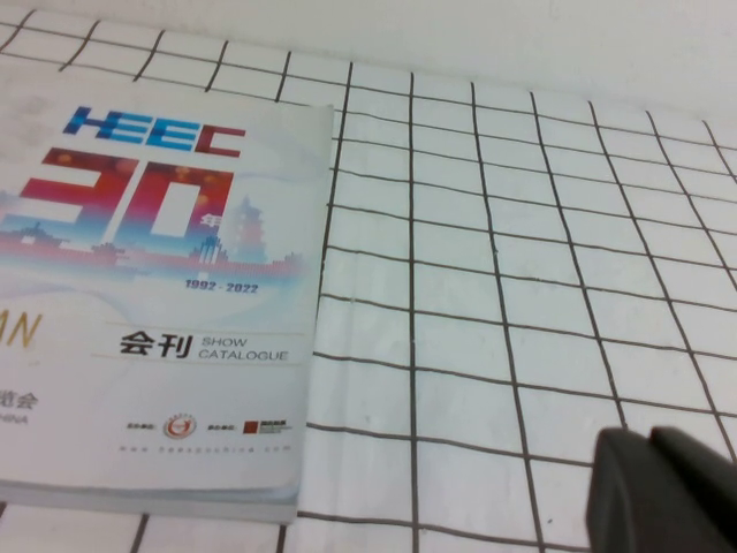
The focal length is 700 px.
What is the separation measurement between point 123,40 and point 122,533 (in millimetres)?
395

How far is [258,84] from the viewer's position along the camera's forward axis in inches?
19.59

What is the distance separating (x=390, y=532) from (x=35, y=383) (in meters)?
0.144

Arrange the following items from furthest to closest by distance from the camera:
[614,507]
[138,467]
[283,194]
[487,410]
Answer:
[283,194], [487,410], [138,467], [614,507]

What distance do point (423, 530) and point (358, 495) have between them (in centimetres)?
2.7

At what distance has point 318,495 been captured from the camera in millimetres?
259

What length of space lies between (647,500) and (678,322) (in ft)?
1.032

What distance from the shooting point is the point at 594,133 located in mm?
526

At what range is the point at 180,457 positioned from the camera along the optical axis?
253 millimetres

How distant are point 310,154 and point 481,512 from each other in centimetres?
24.5

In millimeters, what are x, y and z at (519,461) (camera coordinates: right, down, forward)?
(63, 70, 288)

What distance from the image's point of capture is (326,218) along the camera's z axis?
0.390 meters

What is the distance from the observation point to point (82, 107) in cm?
41.6

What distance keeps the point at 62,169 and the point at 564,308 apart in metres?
0.272

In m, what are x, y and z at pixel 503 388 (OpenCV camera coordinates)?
(0.062, 0.044, 0.316)

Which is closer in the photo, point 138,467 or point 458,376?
point 138,467

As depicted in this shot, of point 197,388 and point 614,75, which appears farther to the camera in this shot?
point 614,75

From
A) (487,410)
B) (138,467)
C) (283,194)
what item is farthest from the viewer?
(283,194)

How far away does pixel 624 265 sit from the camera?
15.97 inches

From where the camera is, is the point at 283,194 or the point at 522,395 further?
the point at 283,194

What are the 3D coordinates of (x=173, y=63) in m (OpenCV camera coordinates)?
(-0.137, -0.162, 0.500)

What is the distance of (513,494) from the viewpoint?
0.904 feet

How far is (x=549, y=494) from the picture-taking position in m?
0.279
